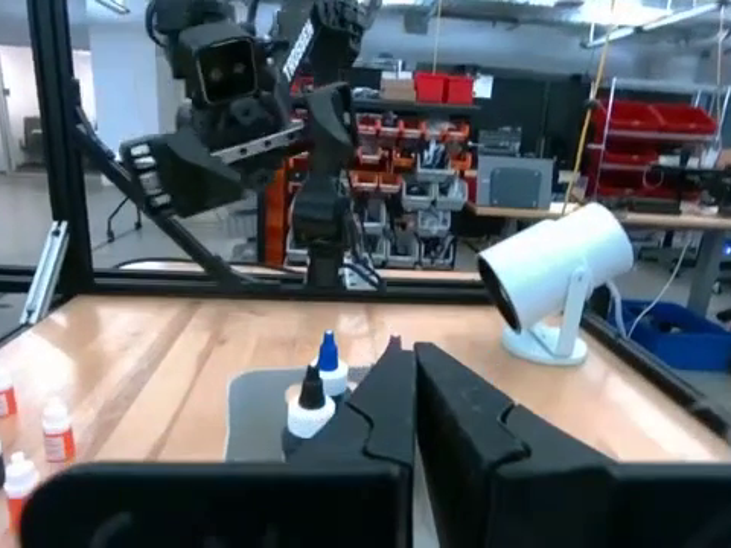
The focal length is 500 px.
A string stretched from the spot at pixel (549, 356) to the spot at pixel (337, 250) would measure 13.0 in.
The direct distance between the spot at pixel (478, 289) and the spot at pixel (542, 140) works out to 171.9 in.
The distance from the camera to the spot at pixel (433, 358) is 3.8 in.
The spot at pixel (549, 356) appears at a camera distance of 22.6 in.
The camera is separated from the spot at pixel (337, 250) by 29.0 in.
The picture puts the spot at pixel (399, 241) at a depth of 93.0 in.
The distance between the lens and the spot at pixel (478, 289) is 30.6 in.
